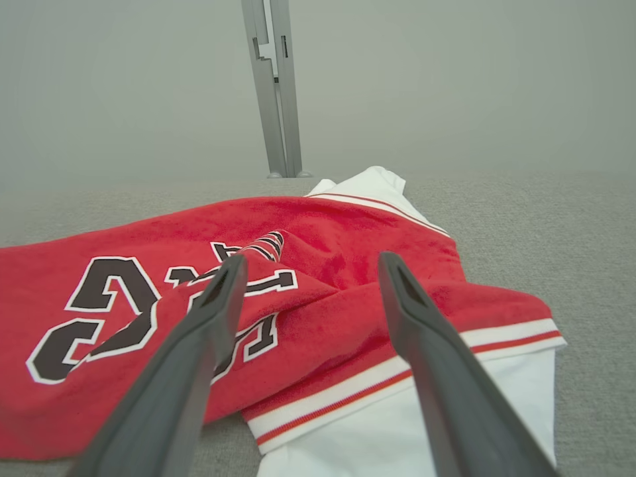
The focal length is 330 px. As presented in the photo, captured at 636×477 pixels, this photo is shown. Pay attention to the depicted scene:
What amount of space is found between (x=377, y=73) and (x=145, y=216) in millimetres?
471

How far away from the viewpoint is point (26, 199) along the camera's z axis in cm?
41.4

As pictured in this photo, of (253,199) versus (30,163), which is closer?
(253,199)

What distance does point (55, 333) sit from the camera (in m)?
0.184

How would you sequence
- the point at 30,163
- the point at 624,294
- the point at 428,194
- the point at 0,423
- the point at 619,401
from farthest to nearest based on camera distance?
the point at 30,163
the point at 428,194
the point at 624,294
the point at 619,401
the point at 0,423

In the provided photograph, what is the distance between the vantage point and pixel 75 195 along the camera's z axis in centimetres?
41.2

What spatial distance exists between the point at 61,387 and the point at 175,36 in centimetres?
62.4

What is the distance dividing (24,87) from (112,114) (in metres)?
0.197

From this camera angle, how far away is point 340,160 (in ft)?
2.272

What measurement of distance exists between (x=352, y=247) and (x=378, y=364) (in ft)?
0.324

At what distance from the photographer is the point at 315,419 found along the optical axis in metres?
0.159

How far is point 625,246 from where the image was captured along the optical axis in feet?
0.901

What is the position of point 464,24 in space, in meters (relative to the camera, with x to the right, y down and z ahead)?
(0.239, -0.350, 0.537)

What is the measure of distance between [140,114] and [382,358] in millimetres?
713

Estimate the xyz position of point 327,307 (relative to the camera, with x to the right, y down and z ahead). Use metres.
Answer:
(0.005, 0.036, 0.171)

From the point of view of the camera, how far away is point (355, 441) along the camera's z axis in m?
0.154

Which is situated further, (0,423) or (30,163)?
(30,163)

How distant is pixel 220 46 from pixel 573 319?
64.1cm

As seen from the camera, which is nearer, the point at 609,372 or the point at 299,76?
the point at 609,372

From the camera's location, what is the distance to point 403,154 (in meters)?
0.674

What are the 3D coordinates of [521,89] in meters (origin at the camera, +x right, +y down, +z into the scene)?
(0.359, -0.265, 0.588)

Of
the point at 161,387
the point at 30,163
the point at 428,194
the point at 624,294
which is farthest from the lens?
the point at 30,163

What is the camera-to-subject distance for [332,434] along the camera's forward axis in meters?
0.156
